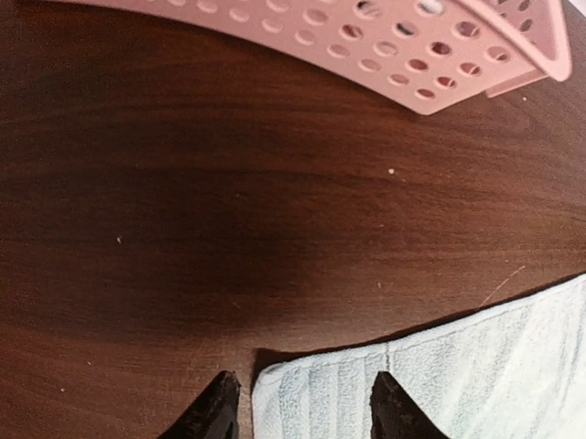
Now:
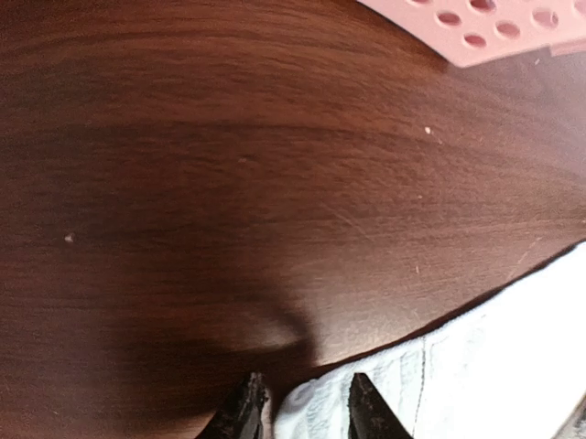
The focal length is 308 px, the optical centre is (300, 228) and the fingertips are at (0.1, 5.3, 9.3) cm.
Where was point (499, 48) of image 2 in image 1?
[448, 96]
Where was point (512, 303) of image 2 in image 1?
[489, 325]
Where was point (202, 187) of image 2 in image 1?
[209, 212]
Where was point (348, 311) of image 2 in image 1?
[314, 312]
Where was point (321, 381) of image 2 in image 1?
[291, 364]
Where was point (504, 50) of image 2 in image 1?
[454, 98]
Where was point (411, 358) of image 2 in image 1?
[375, 360]
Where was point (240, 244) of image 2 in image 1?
[231, 252]
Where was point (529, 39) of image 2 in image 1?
[467, 87]
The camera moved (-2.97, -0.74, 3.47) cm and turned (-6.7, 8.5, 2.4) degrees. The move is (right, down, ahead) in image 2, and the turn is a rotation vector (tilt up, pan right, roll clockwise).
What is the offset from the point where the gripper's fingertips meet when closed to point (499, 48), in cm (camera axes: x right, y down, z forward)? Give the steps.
Match in image 1: (448, 96)
Lens distortion: too large to triangulate
Estimated depth: about 8.6 cm
Right of the camera: about 7.5 cm
Down from the camera: about -6.8 cm
From the fingertips = (right, down, depth) - fingertips = (7.5, -6.8, 8.6) - (0.1, 5.3, 9.3) = (7.4, -12.1, -0.7) cm
Would closing now pinch that exact spot? no
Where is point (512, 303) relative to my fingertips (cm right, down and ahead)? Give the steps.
Match in image 1: (489, 325)
Lens distortion: too large to triangulate
Estimated depth: about 14.8 cm
Right of the camera: about 12.4 cm
Down from the camera: about 4.4 cm
From the fingertips = (right, down, depth) - fingertips = (12.4, 4.4, 14.8) - (0.1, 5.3, 9.3) = (12.3, -0.9, 5.5) cm
Would closing now pinch that exact spot? no
